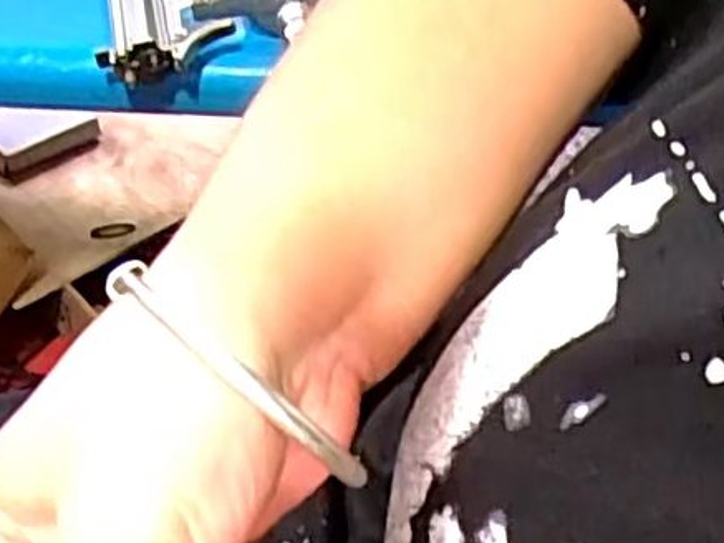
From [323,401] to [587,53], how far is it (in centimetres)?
11.3

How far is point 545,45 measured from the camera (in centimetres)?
23.7

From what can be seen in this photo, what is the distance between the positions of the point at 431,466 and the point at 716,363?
0.202 feet

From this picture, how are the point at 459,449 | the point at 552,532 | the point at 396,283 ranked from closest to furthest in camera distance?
the point at 552,532 < the point at 459,449 < the point at 396,283

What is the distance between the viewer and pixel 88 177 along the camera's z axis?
3.666 ft

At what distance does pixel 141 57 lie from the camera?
0.564 metres

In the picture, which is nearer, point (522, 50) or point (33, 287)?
point (522, 50)

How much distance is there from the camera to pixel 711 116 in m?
0.176

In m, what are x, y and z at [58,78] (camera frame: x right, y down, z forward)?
(-0.190, -0.121, 0.606)

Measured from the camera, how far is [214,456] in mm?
177

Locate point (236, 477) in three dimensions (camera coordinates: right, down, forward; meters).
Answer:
(-0.023, 0.037, 0.180)

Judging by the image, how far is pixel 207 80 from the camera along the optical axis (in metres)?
0.604

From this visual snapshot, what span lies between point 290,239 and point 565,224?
55 millimetres

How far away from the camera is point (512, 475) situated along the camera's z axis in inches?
6.80

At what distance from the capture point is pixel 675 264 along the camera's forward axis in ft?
0.555

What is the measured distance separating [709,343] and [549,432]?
1.19 inches

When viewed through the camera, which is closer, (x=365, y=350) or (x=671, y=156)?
(x=671, y=156)

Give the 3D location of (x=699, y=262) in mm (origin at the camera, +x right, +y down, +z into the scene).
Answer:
(56, -2, 166)

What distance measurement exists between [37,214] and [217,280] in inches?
35.89

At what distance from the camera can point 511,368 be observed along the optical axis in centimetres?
18.4

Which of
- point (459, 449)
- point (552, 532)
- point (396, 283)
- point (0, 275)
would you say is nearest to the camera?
point (552, 532)

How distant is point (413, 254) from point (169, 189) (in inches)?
36.39
